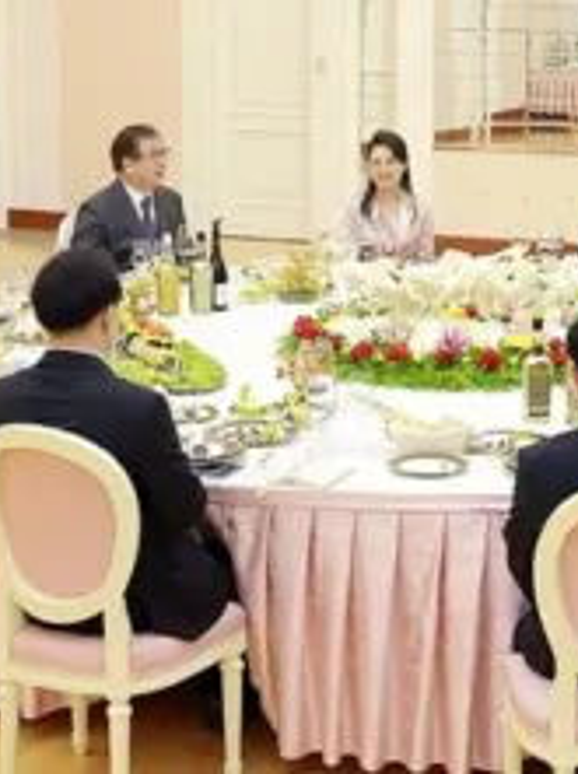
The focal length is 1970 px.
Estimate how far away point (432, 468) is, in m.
4.348
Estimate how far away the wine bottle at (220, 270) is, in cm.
659.4
